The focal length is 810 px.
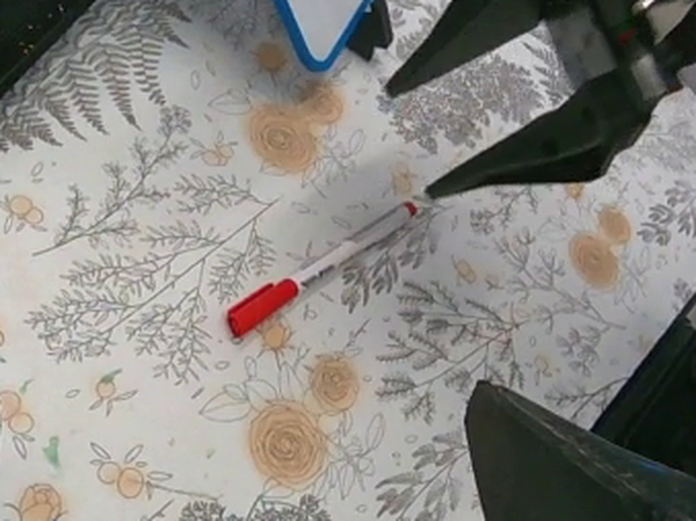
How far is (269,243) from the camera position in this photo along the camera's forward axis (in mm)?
415

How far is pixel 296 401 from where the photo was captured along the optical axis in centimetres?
38.2

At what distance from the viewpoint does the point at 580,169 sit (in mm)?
365

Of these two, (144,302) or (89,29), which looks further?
(89,29)

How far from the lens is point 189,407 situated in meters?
0.35

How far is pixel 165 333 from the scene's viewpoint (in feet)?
1.19

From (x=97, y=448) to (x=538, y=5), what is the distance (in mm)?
271

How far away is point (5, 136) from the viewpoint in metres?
0.36

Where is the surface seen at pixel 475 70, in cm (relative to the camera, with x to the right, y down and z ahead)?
(8.3, -12.6, 55.9)

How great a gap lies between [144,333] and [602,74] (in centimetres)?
21.4

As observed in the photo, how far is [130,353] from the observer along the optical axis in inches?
13.74

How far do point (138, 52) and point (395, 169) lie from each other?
0.526ft

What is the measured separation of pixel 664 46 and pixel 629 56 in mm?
27

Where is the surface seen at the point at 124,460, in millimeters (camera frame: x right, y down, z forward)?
(-94, 84, 328)

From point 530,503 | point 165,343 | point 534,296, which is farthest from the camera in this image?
point 534,296

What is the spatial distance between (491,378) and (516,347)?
0.03 m

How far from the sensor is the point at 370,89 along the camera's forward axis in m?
0.50

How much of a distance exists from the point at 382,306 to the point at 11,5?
0.771ft

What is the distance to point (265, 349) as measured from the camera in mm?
386

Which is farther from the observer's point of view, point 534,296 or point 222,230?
point 534,296

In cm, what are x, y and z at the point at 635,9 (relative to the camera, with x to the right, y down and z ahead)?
(10.0, -8.8, 30.4)

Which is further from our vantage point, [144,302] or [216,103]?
[216,103]

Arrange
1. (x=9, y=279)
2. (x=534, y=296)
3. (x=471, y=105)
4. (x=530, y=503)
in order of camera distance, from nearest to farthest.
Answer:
(x=530, y=503) < (x=9, y=279) < (x=534, y=296) < (x=471, y=105)
